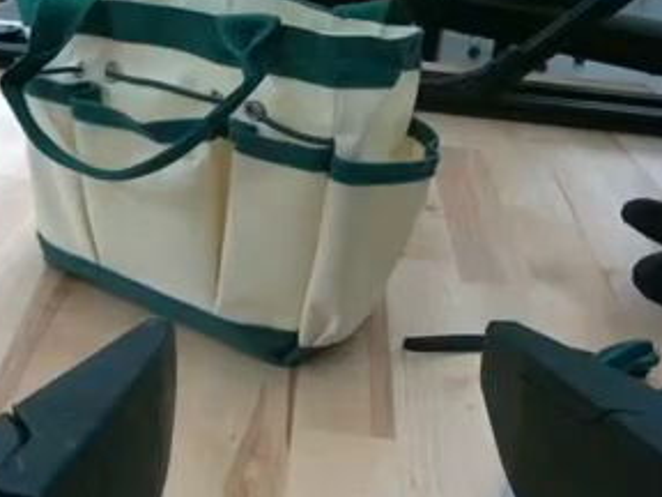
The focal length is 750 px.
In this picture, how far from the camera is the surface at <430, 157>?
The depth of the surface at <430, 157> is 308 mm.
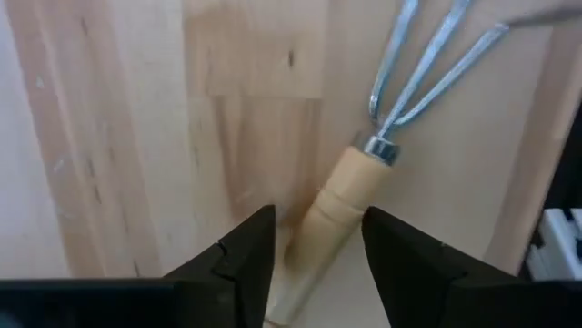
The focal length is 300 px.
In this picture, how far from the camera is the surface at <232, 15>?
The depth of the surface at <232, 15> is 76 mm.
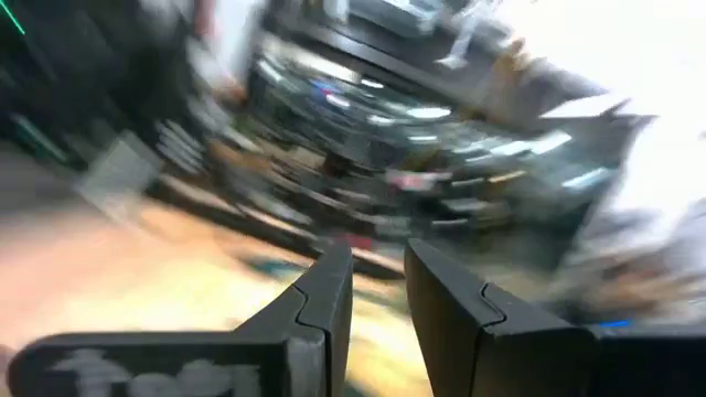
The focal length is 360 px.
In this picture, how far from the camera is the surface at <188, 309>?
The depth of the surface at <188, 309> is 448 mm.
